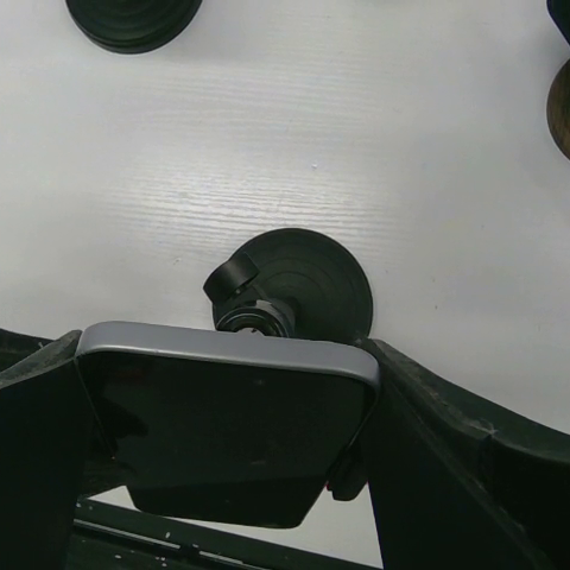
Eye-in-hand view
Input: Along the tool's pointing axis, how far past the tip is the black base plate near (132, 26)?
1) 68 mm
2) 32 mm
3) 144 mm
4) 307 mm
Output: 4
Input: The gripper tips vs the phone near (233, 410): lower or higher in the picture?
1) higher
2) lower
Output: 1
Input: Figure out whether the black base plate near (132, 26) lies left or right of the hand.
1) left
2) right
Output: 1
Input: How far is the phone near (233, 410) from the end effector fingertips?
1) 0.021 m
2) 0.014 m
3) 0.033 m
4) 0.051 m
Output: 3
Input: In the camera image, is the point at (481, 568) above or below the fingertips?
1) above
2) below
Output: 2
